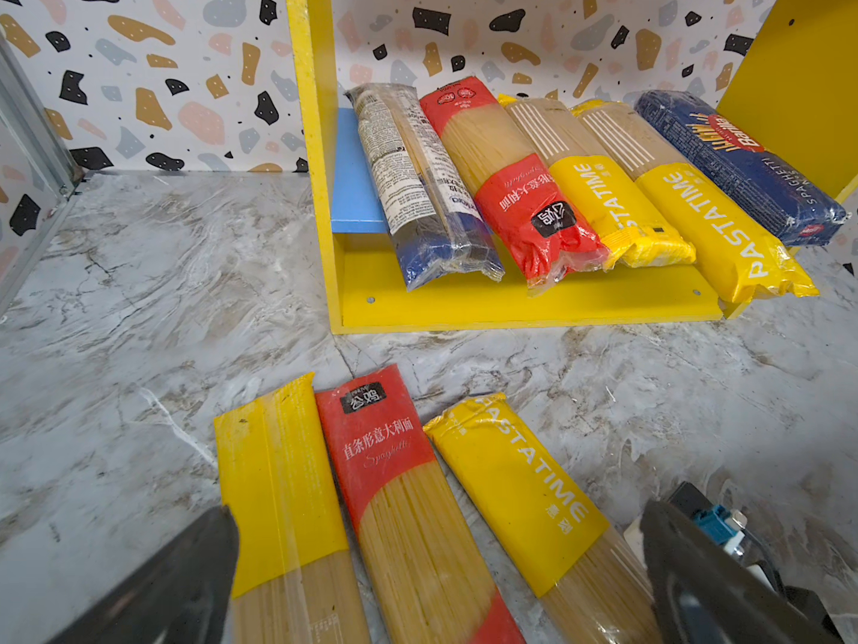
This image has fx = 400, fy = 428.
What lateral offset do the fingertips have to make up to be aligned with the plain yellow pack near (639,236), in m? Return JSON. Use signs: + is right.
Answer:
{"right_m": 0.160}
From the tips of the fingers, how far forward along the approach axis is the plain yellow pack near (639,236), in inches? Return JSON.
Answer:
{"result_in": 9.6}
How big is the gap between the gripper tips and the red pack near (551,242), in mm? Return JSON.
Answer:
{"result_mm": 251}
